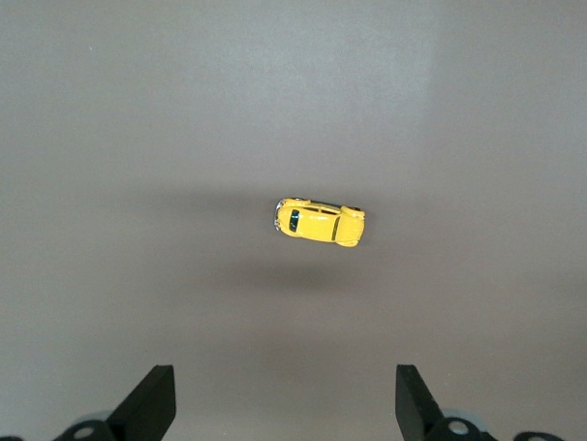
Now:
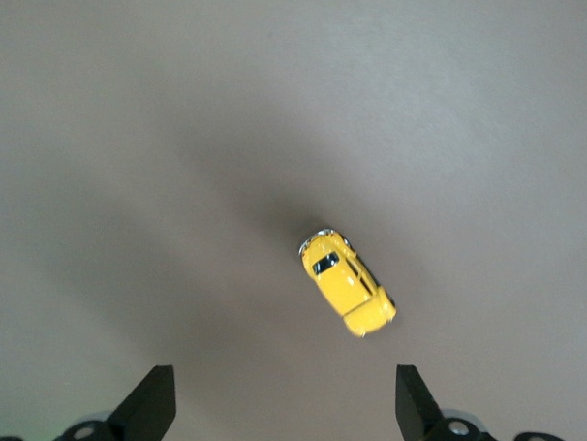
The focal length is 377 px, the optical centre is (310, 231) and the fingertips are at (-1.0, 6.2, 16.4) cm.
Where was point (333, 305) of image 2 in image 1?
[320, 240]
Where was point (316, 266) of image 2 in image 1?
[291, 226]
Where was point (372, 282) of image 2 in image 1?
[333, 207]
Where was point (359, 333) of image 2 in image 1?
[353, 244]
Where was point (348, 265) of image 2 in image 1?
[308, 210]
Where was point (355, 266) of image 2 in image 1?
[312, 207]
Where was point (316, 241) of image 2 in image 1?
[279, 213]
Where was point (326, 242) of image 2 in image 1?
[285, 208]
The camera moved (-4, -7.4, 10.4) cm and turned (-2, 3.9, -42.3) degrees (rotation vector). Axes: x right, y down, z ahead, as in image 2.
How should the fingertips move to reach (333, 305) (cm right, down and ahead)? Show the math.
Same point in image 1: (320, 240)
Lens distortion: small
Corrected for the turn = (320, 240) rotated by (2, -3.9, 42.3) degrees = (293, 223)
Parallax in y = 223 - 305 = -82 px
Pixels from centre = 223 - 231 = -8 px
Depth = (focal length · move down - pixels from centre · move ahead) / parallax = (377 · (-7.4) - (-8) · 10.4) / (-82) = (-2789.8 - (-83.2)) / (-82) = -2706.6 / (-82) = 33.0 cm
Right of the camera ≈ 2.1 cm
Down from the camera ≈ 6.6 cm
From the fingertips = (right, down, depth) - fingertips = (2.1, 6.6, 33.0) - (-1.0, 6.2, 16.4) = (3.1, 0.4, 16.6) cm
If I closed now, would that point be between the fingertips? no
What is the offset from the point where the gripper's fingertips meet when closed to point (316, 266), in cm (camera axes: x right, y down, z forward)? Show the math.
Same point in image 1: (291, 226)
Lens distortion: small
Corrected for the turn = (291, 226) rotated by (2, -3.9, 42.3) degrees = (280, 193)
Parallax in y = 193 - 266 = -73 px
Pixels from centre = 193 - 231 = -38 px
Depth = (focal length · move down - pixels from centre · move ahead) / parallax = (377 · (-7.4) - (-38) · 10.4) / (-73) = (-2789.8 - (-395.2)) / (-73) = -2394.6 / (-73) = 32.8 cm
Right of the camera = (x - centre x) · depth / focal length = (316 - 310) · 32.8 / 377 = 0.5 cm
Down from the camera = (y - centre y) · depth / focal length = (266 - 231) · 32.8 / 377 = 3.0 cm
From the fingertips = (right, down, depth) - fingertips = (0.5, 3.0, 32.8) - (-1.0, 6.2, 16.4) = (1.5, -3.2, 16.4) cm
If I closed now, would that point be between the fingertips? no
